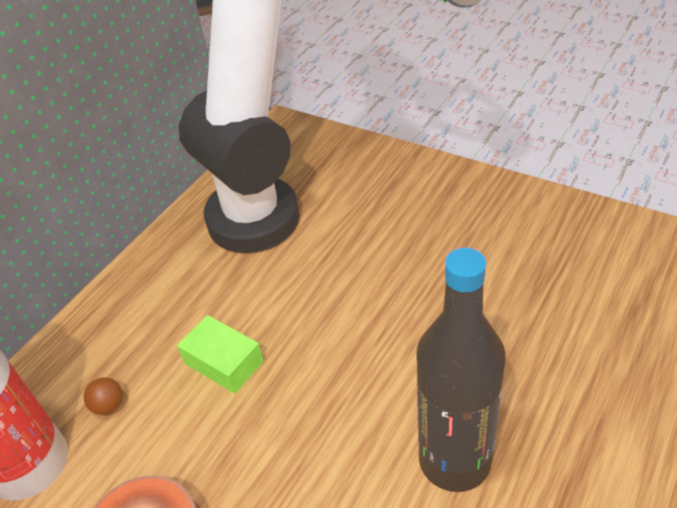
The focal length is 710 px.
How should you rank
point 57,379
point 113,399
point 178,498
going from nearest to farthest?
point 178,498, point 113,399, point 57,379

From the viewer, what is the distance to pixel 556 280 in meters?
0.90

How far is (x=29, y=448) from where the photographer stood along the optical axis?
2.371 feet

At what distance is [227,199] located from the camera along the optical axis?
0.96 m

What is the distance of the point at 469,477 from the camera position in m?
0.70

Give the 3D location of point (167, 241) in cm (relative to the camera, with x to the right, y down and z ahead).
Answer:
(-24.3, -1.7, 101.7)

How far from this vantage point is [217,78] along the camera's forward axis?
0.85 metres

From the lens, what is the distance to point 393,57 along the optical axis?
257.8 cm

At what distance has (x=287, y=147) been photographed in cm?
91.6

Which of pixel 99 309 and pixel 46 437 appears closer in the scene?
pixel 46 437

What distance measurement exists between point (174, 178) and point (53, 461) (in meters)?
0.63

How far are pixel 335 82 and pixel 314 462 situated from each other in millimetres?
1922

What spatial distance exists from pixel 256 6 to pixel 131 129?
1.425ft

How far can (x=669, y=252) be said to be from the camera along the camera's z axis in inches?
36.13

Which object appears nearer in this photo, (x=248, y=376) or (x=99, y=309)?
(x=248, y=376)

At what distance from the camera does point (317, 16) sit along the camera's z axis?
111.66 inches

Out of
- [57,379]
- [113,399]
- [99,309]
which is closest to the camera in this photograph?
[113,399]

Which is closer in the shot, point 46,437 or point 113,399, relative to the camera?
point 46,437

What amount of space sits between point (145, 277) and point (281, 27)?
2.05m

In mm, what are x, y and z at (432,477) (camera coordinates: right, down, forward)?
(95, 227, 724)

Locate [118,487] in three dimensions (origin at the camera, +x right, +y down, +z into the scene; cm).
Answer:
(-22.0, 23.4, 71.6)

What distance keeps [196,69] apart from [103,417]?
0.66 meters

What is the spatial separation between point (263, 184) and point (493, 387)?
443 millimetres
